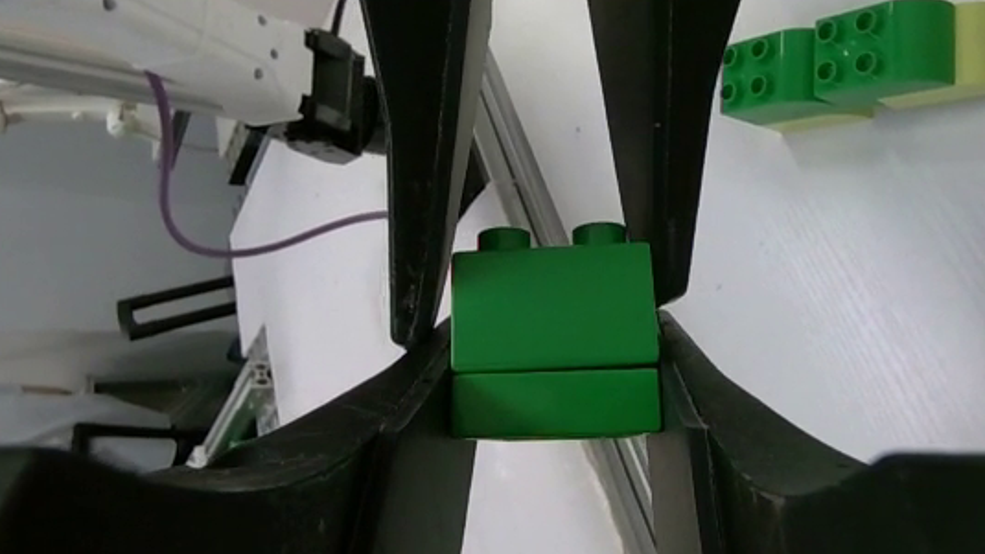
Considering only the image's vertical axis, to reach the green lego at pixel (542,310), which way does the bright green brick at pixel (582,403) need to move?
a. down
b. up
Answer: b
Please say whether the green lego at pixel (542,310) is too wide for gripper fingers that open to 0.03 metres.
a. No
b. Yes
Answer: a
